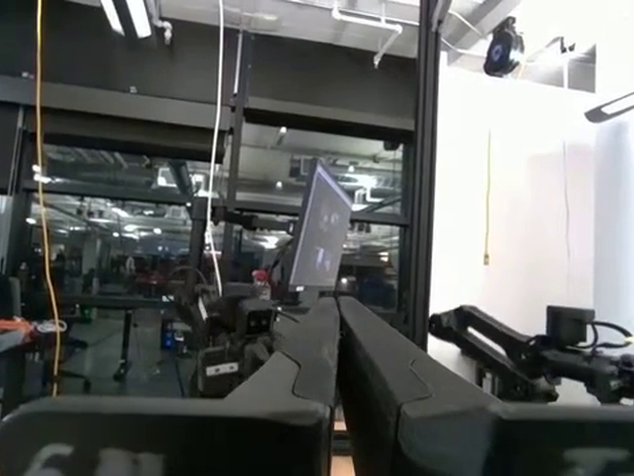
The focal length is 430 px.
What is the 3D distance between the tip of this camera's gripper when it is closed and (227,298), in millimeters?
570

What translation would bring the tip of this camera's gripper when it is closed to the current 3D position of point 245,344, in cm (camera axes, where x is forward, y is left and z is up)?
(50.8, 11.0, -13.5)

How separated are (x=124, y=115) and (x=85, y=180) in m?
0.64

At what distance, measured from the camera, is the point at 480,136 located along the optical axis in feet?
10.87

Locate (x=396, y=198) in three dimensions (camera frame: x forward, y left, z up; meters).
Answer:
(3.656, -0.667, 0.329)

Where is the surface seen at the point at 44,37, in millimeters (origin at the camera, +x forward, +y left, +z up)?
(2983, 1984, 1455)

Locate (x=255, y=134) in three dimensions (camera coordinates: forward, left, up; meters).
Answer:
(3.510, 0.513, 0.855)

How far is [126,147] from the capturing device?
10.455 ft

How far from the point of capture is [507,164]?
329.5 cm

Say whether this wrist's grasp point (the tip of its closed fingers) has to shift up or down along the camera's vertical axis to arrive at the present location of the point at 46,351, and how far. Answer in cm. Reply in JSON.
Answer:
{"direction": "down", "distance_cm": 62.9}

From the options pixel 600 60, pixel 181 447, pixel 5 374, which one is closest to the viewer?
pixel 181 447

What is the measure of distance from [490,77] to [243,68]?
193.9 cm

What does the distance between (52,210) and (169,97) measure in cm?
134.2

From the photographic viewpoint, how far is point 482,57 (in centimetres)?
357.8

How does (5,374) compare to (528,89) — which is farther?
(528,89)

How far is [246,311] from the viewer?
2.005 ft

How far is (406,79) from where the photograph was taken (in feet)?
11.99

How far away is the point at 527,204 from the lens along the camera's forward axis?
326.3 centimetres

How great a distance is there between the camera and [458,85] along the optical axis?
11.010 feet

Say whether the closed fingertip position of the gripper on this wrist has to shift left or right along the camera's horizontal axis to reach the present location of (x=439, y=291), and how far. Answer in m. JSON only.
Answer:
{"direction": "right", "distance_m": 0.896}

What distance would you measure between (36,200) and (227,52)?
1898 millimetres

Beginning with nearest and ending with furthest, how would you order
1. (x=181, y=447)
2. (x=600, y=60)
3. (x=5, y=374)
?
(x=181, y=447)
(x=5, y=374)
(x=600, y=60)

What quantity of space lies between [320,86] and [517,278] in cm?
213.7

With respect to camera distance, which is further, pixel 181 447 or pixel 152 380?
pixel 152 380

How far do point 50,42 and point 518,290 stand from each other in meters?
3.87

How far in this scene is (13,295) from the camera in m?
2.56

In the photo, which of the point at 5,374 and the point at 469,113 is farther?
the point at 469,113
